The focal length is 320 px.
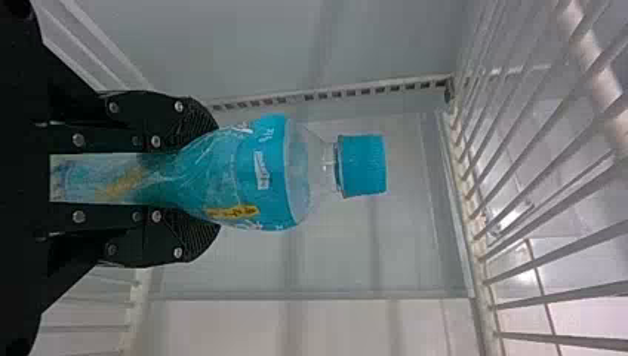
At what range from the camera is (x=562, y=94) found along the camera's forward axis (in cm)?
14.2

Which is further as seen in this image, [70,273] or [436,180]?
[436,180]

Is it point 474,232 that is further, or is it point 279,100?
point 279,100

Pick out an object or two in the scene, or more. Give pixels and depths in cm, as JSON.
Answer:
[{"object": "blue bottle", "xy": [255, 174], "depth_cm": 11.3}]

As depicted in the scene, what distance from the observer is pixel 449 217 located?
29.1cm

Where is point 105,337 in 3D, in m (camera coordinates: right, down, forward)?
(-0.156, 0.118, 0.233)

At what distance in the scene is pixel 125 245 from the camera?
120mm

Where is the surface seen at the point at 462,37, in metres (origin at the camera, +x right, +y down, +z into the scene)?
(0.114, -0.110, 0.253)

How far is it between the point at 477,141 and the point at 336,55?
0.14 m

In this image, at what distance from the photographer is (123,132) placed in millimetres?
119

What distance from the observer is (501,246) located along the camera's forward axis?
0.20 metres

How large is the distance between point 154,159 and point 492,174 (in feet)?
0.74

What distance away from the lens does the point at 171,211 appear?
0.446ft

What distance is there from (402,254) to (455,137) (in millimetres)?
116

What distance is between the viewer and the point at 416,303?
248 mm

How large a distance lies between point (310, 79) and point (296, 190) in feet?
0.68

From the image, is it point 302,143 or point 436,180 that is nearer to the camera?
point 302,143

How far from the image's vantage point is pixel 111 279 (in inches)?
9.55
